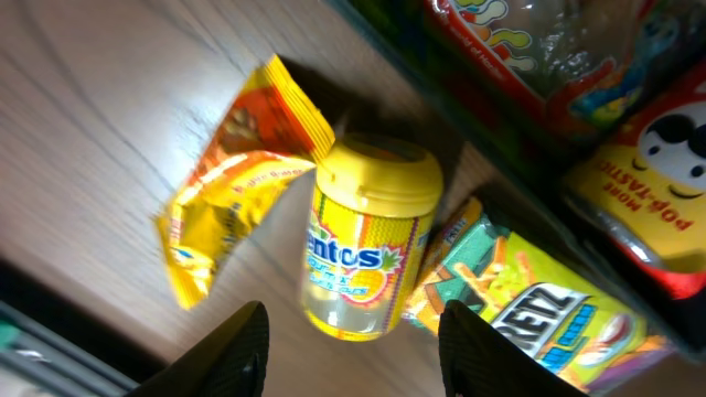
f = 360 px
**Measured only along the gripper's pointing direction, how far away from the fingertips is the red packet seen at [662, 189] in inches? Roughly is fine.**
~2 inches

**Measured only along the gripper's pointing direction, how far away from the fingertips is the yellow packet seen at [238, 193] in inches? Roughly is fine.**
~3 inches

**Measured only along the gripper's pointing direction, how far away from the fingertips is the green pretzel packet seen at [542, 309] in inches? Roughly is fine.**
~3 inches

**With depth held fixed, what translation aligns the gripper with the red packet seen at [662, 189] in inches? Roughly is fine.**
Right 5 inches / up 1 inch

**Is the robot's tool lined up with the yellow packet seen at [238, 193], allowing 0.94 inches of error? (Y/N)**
N

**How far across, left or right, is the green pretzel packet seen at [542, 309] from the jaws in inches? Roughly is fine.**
Right 4 inches

